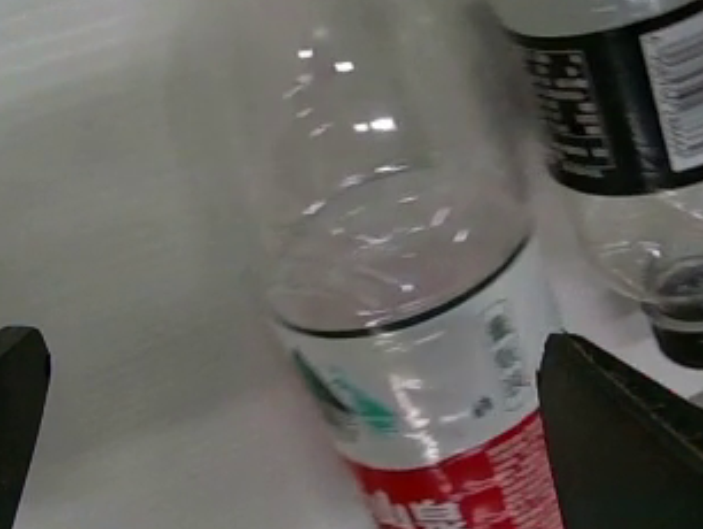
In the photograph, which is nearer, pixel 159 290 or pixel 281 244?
pixel 281 244

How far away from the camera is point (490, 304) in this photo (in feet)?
0.601

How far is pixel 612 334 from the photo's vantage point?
0.282 meters

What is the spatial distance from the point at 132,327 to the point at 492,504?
95 mm

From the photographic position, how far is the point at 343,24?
0.581 feet

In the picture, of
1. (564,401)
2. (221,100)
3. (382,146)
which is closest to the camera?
(564,401)

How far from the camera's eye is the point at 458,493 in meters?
0.199

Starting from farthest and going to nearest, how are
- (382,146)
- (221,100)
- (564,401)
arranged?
(221,100) > (382,146) > (564,401)

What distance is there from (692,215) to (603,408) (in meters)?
0.100

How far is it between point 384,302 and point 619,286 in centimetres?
7.9

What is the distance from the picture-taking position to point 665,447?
9.7 centimetres

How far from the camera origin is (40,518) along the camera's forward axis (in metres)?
0.231

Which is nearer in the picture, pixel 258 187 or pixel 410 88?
pixel 410 88

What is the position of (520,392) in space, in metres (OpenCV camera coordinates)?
(0.035, 0.027, 0.192)

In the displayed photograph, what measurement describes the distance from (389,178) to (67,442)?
4.34 inches

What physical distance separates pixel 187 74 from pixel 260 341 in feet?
0.238

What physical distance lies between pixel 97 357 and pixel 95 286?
19 millimetres

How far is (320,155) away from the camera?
0.181 metres

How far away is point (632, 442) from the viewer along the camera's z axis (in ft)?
0.349

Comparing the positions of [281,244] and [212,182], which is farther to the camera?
[212,182]

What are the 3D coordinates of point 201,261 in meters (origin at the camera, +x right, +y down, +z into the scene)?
(-0.037, -0.001, 0.219)

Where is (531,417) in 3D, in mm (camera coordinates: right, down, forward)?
(38, 33, 195)

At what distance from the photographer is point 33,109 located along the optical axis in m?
0.191
